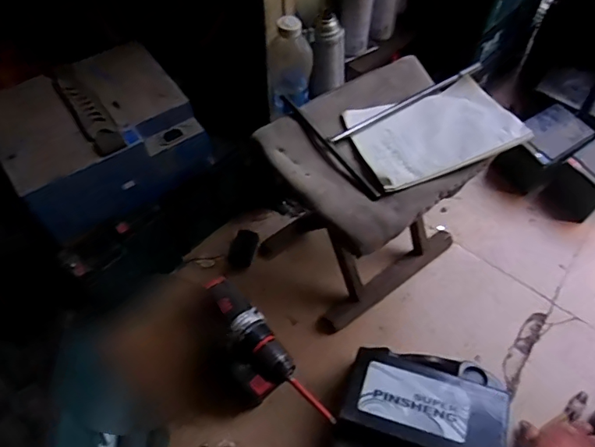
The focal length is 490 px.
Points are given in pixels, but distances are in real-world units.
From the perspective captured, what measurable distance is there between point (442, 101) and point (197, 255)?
0.473 meters

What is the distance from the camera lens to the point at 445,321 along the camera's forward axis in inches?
31.41

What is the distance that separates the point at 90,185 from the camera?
622 millimetres

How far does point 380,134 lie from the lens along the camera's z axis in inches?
25.50

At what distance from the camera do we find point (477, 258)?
2.837ft

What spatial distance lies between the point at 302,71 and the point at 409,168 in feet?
0.796

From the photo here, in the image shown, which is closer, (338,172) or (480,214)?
(338,172)

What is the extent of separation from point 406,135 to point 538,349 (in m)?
0.432

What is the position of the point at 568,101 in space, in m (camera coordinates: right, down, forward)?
(0.536, -0.243, 0.941)

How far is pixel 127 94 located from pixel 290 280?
1.254 ft

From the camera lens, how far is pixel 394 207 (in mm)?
581

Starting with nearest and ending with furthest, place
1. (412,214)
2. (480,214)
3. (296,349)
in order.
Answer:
(412,214), (296,349), (480,214)

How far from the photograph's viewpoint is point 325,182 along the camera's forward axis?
608 millimetres

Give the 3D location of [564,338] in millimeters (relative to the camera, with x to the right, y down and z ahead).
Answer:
(444, 192, 796)

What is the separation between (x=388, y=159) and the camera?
625mm

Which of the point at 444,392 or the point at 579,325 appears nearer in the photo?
the point at 444,392

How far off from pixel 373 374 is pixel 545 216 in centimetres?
49.7

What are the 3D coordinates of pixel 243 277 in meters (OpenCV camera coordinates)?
(-0.090, 0.091, 0.850)

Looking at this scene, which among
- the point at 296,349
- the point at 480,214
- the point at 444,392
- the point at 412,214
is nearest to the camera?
the point at 412,214

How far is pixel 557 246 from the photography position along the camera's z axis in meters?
0.872

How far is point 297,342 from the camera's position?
31.15 inches

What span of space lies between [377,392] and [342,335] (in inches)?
5.75

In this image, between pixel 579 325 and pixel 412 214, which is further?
pixel 579 325
